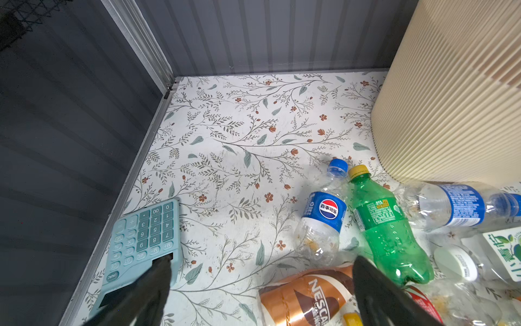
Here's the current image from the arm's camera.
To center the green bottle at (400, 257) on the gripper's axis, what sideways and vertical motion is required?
17.6 centimeters to the right and 11.2 centimeters down
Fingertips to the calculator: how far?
29.3 centimeters
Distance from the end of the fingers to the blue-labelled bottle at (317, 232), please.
17.2 centimeters
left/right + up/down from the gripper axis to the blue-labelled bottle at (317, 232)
7.8 centimeters to the right and 9.9 centimeters down
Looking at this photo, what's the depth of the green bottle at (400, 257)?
22.8 centimeters
